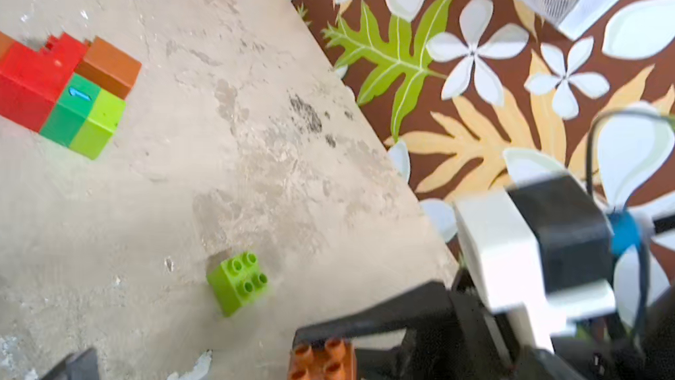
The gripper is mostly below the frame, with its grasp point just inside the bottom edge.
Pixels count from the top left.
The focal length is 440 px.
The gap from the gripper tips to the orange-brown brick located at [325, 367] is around 0.120 m.
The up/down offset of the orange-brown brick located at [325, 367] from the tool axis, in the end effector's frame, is 0.096 m down.
